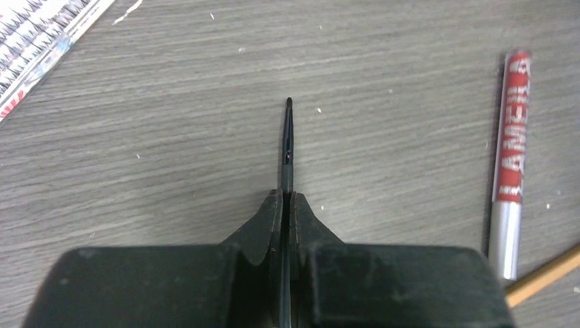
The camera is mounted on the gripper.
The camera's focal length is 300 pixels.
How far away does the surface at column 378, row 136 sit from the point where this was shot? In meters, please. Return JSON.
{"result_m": 0.165}
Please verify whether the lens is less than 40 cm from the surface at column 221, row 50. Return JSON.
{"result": true}
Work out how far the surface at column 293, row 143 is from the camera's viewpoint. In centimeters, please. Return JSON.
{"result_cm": 15.8}
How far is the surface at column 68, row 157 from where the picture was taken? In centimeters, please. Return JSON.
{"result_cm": 14.2}
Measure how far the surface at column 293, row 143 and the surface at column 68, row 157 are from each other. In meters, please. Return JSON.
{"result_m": 0.111}
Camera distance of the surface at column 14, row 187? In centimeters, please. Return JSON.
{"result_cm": 13.7}
